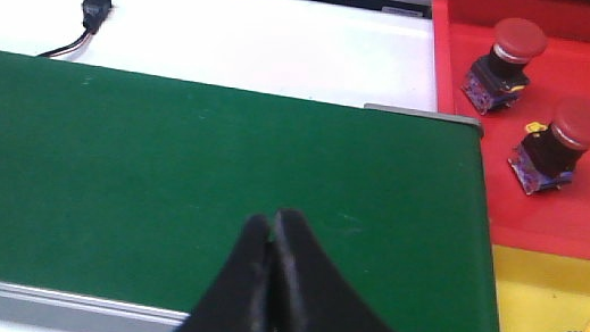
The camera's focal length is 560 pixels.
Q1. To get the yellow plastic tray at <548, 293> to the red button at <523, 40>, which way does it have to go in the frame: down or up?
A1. up

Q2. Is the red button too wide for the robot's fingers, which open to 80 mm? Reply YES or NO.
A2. NO.

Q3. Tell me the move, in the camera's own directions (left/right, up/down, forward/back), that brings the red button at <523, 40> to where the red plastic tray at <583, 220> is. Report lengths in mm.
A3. 43 to the right / 129 down / 1 back

